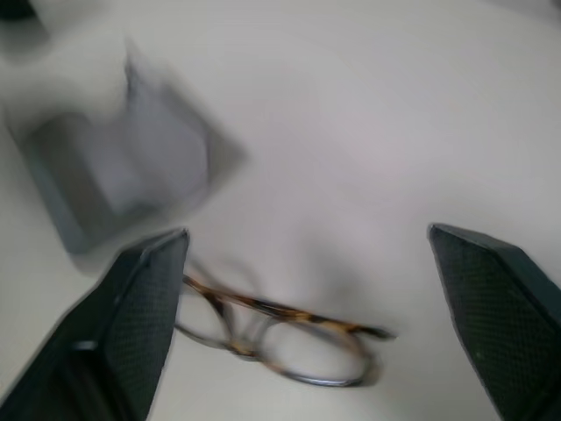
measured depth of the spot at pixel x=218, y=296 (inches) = 8
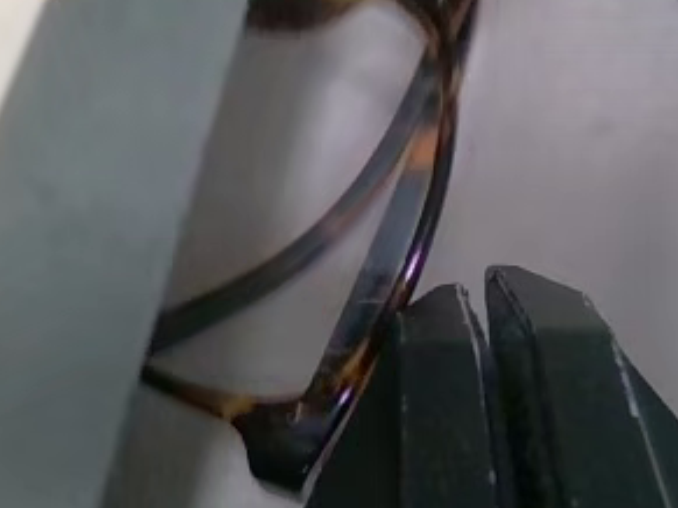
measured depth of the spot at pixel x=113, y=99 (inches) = 3
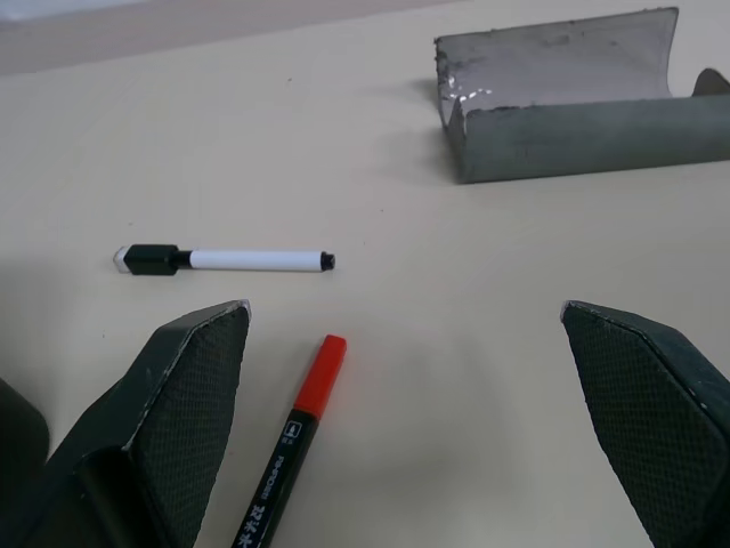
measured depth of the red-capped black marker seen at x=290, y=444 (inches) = 6
